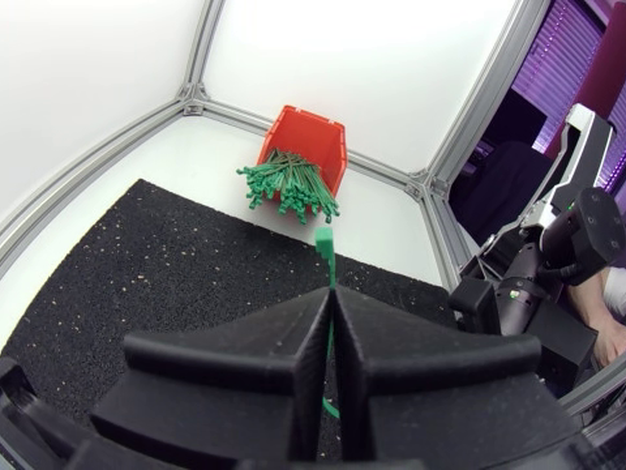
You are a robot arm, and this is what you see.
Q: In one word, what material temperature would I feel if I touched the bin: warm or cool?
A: Unknown
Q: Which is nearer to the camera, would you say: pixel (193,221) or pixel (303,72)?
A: pixel (193,221)
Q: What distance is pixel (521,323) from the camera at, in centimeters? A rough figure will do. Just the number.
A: 18
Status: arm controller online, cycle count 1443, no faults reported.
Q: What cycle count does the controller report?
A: 1443 cycles
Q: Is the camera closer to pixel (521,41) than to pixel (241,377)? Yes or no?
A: No
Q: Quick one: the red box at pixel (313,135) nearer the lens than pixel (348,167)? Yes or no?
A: Yes
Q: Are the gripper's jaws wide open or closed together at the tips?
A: Closed together at the tips
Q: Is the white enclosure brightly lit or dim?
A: Brightly lit
